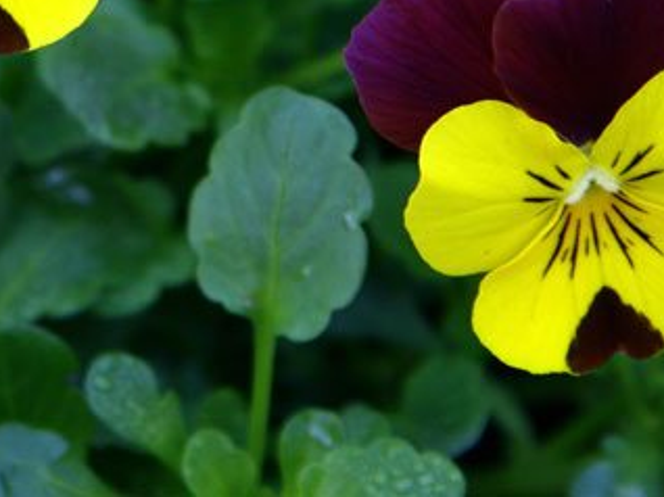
> Could you estimate how far the flower cluster at pixel (573, 128) is from the camera, in centimetres? Use a full sentence.
From the lens, the flower cluster at pixel (573, 128) is about 19.6 cm away.
